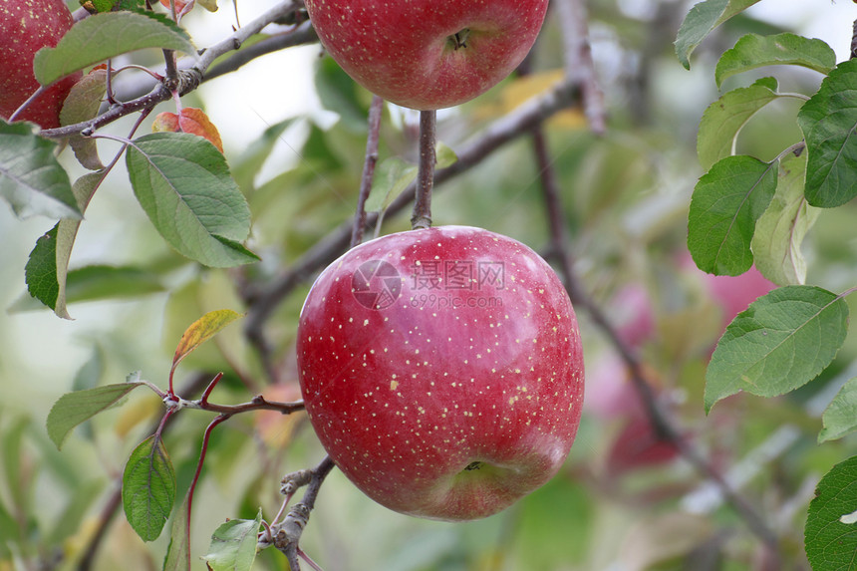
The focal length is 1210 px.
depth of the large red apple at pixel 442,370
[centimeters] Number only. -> 33.7
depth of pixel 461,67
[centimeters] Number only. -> 33.3
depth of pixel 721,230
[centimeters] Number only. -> 33.4
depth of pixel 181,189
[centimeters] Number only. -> 32.0
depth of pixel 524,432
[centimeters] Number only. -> 34.5
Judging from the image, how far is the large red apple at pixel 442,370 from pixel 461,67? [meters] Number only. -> 0.084
